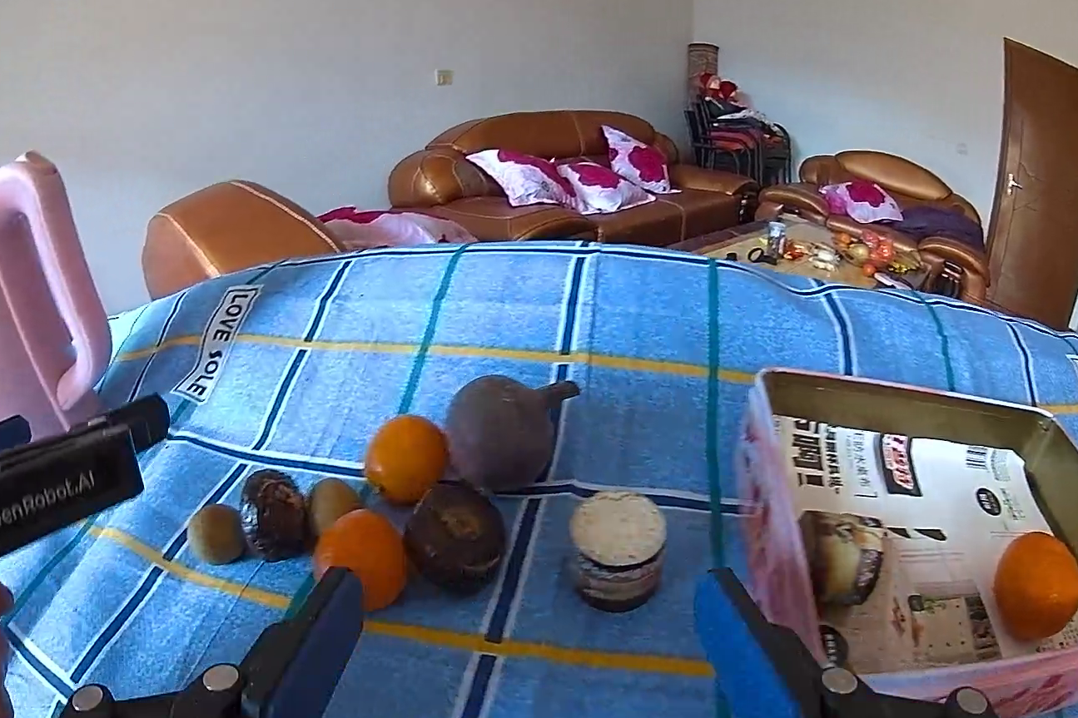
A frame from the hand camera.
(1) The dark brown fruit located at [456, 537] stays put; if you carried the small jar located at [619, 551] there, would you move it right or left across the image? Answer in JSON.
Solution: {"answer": "left"}
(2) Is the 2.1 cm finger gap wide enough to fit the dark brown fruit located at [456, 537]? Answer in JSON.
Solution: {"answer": false}
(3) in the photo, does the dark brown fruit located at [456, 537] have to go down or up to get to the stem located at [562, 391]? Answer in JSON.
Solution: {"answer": "up"}
